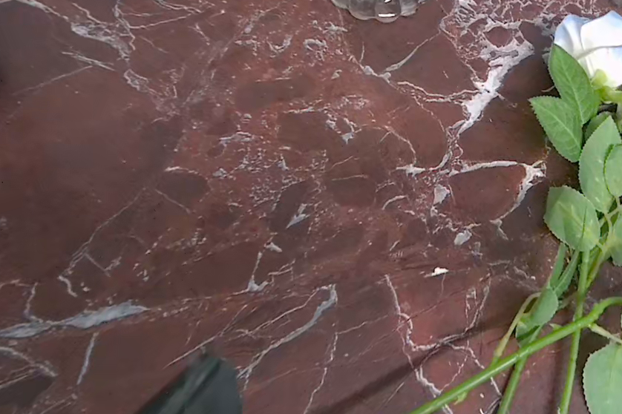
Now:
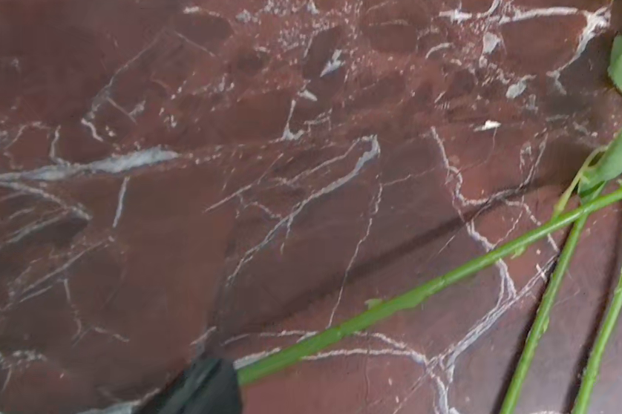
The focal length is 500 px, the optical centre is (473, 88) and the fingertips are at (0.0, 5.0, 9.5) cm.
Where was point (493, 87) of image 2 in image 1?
[443, 235]
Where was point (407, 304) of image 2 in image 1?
out of view
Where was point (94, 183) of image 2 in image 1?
[64, 339]
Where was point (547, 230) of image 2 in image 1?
[490, 373]
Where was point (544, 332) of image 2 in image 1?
out of view
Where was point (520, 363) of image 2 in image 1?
out of view
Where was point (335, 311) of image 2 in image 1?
out of view
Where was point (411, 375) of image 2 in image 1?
out of view
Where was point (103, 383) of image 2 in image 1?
out of view
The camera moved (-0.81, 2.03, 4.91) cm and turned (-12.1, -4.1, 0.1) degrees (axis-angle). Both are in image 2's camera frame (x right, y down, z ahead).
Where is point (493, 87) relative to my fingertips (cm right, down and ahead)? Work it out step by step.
Match in image 1: (443, 235)
Lens distortion: small, but non-square pixels can throw off triangulation
Estimated depth ~ 29.5 cm
Right of the camera = (x - centre x) * depth / focal length = (493 - 473) * 29.5 / 500 = 1.2 cm
Down from the camera = (y - centre y) * depth / focal length = (87 - 88) * 29.5 / 500 = -0.1 cm
From the fingertips = (right, down, depth) - fingertips = (1.2, -0.1, 29.5) - (0.0, 5.0, 9.5) = (1.2, -5.1, 20.0) cm
Would closing now pinch that exact spot? no
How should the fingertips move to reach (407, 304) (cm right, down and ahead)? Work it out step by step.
Match in image 1: out of view, so can't triangulate
Estimated depth ~ 23.7 cm
Right of the camera ~ -3.1 cm
Down from the camera ~ 9.6 cm
From the fingertips = (right, down, depth) - fingertips = (-3.1, 9.6, 23.7) - (0.0, 5.0, 9.5) = (-3.1, 4.6, 14.2) cm
Would closing now pinch that exact spot? no
